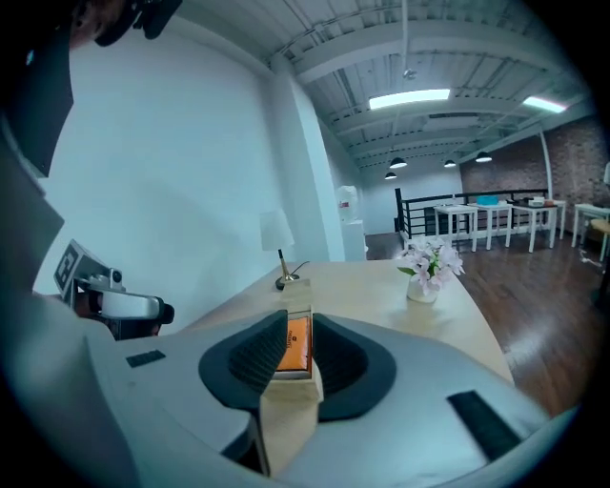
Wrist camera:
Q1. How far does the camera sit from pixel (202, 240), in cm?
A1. 60.2 centimeters

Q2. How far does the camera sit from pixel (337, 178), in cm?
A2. 304.4 centimeters

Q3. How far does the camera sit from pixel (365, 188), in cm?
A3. 487.6 centimeters

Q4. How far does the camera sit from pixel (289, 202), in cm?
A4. 124.5 centimeters

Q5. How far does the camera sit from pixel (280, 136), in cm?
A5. 112.9 centimeters

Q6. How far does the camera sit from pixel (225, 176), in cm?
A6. 71.7 centimeters

